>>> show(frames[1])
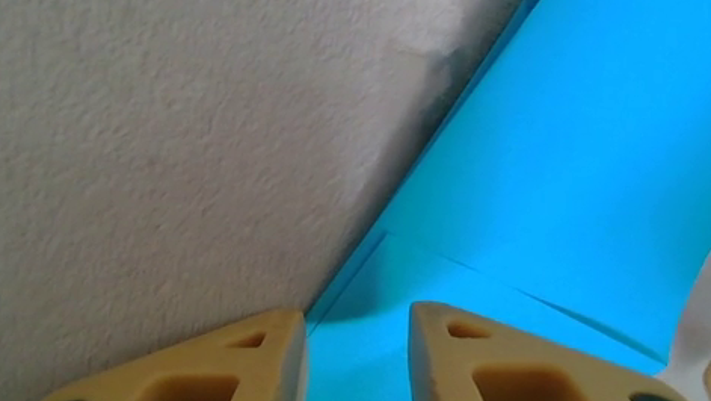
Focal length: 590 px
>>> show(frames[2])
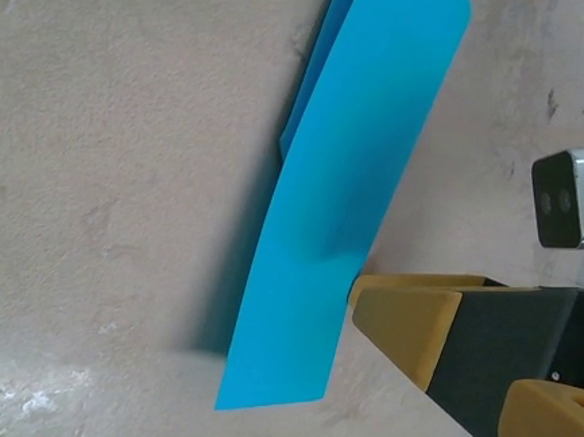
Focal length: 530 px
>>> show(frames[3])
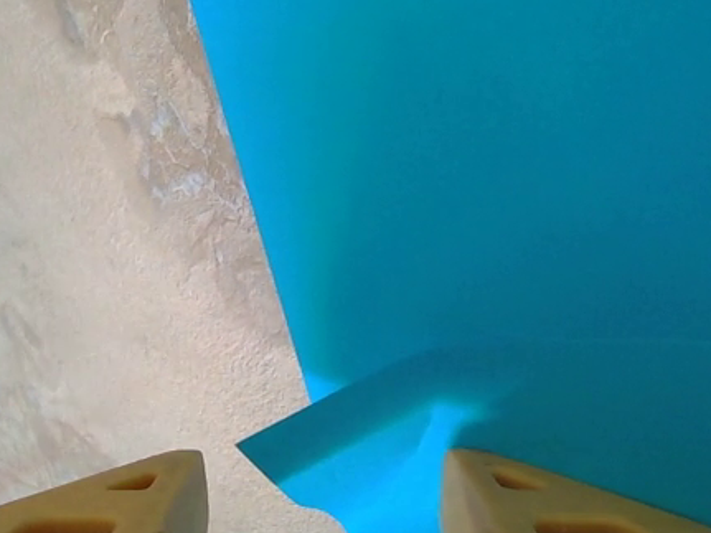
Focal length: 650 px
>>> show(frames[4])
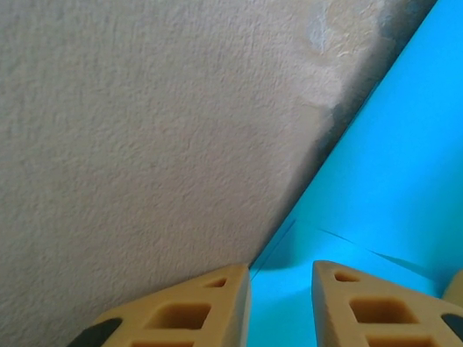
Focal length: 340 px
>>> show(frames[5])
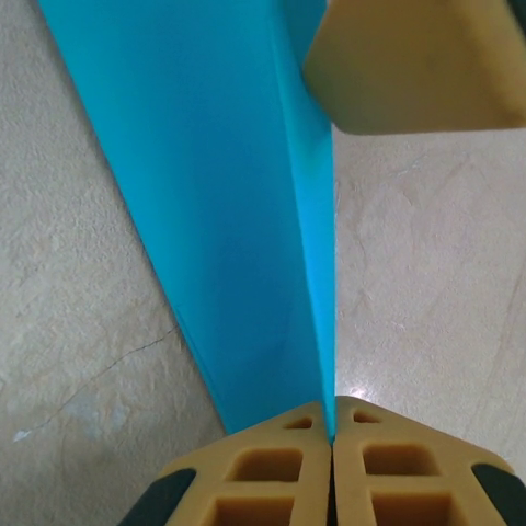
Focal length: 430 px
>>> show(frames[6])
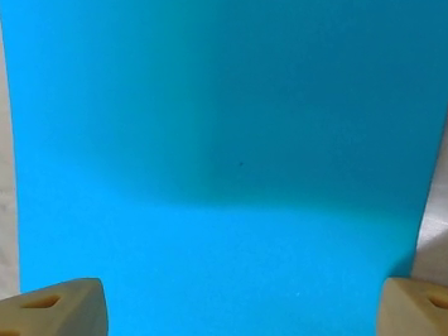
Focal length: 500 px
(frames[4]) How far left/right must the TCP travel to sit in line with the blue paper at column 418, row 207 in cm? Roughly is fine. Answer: Right: 5 centimetres.
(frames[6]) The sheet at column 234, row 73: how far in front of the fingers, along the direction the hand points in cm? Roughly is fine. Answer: 2 centimetres.
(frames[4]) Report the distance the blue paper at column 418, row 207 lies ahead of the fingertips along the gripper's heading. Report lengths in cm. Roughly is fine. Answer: 3 centimetres.
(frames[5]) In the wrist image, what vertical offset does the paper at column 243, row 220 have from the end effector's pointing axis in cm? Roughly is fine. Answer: Up: 4 centimetres.
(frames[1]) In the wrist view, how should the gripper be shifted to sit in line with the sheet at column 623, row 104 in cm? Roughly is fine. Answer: Right: 5 centimetres and up: 2 centimetres.
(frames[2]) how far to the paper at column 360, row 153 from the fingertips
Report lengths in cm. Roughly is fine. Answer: 15 centimetres.
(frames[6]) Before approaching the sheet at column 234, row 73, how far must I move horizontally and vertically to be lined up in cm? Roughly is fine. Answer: Left: 0 centimetres and up: 4 centimetres.
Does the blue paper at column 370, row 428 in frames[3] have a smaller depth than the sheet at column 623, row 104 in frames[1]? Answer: Yes.
